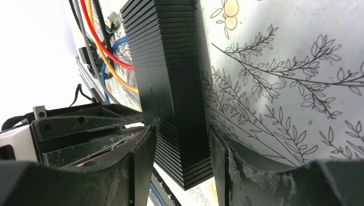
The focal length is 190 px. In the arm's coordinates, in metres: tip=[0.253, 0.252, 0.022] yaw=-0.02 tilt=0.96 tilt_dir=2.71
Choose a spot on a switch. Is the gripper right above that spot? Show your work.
Switch: at (176, 107)
Where the gripper would land: (182, 127)
Offset right in the image ≈ 0.005 m (as if seen from straight overhead; perspective puts the point's pixel left of the landing spot)
Offset up in the image ≈ 0.025 m
Image right, in the arm's axes = (cos(yaw), sin(yaw)) = (cos(-0.02), sin(-0.02)) = (1.000, -0.020)
Image up, in the arm's axes = (-sin(yaw), cos(yaw)) = (0.020, 1.000)
Move = offset right * image right + offset up * image up = 0.005 * (1.000, -0.020) + 0.025 * (0.020, 1.000) = (0.005, 0.025) m
New position = tip + move = (0.253, 0.252) + (0.005, 0.025) = (0.258, 0.277) m
Length of the move = sqrt(0.005^2 + 0.025^2) = 0.025 m
Lined up (within 0.02 m)? 0.025 >= 0.02, so no
